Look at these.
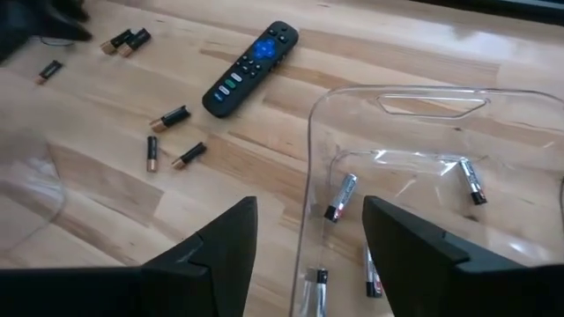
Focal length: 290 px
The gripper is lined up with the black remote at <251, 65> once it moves 5.2cm to the left and 4.1cm up.
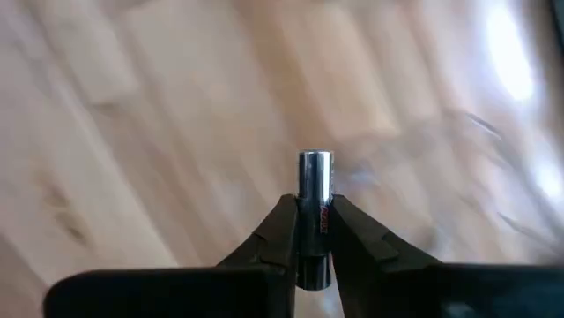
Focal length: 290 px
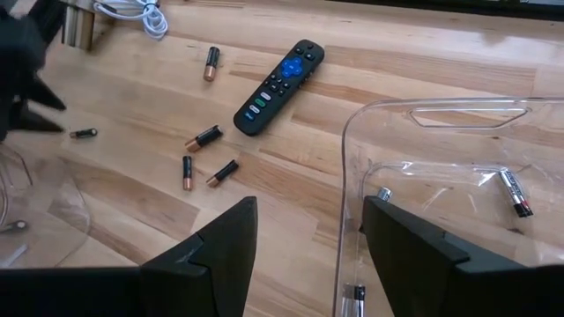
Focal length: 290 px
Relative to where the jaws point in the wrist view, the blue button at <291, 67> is 3.8cm up.
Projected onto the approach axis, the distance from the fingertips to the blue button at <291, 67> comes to 26.7cm.
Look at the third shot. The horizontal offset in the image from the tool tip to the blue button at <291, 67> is 0.5cm to the left.
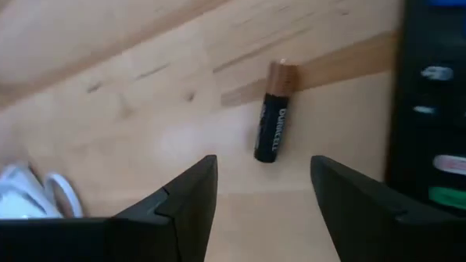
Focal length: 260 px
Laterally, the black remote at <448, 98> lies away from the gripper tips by 4.5cm to the right.
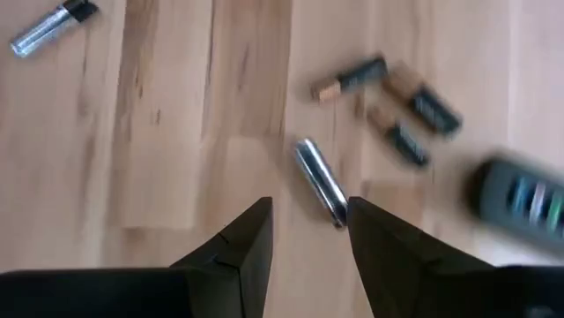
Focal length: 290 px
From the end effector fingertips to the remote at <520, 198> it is 11.7cm.
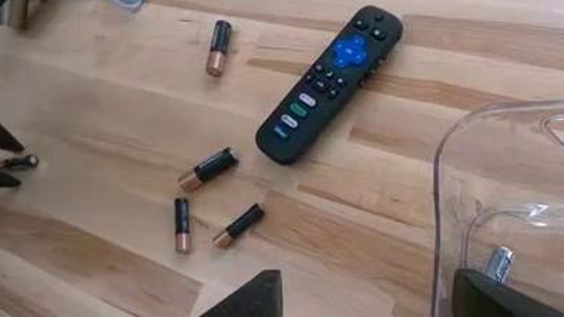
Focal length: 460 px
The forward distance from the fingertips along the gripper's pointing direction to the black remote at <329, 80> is 25.7cm.
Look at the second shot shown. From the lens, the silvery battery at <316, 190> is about 9.6cm away.
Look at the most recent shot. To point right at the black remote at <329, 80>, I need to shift 1.1cm to the left and 2.4cm up.
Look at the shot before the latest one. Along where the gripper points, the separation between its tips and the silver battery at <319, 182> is 4.2cm.
